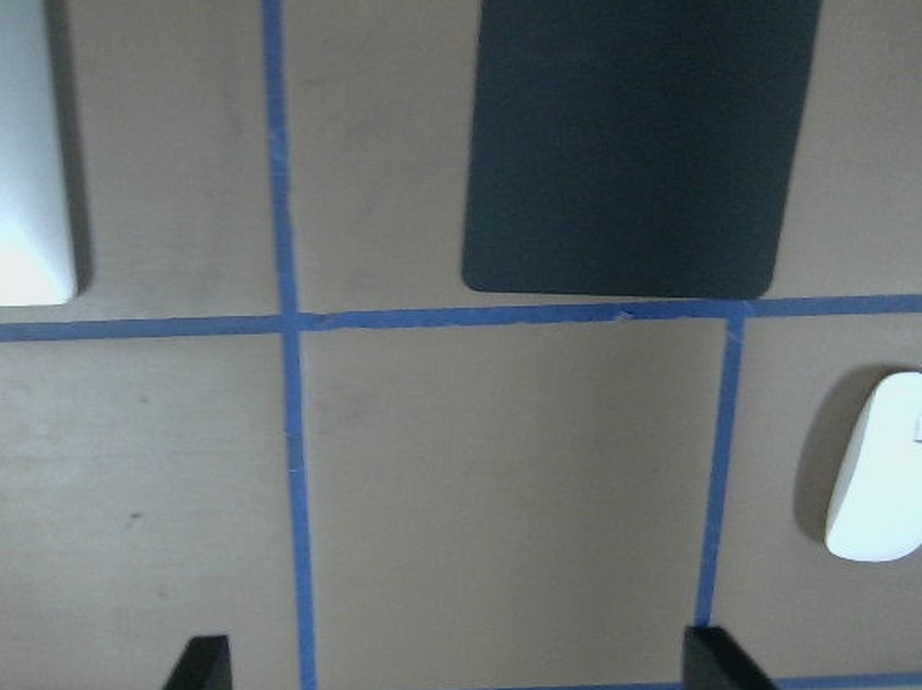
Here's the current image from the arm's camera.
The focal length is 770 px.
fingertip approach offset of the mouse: 10.5 inches
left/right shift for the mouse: 10.2 inches right
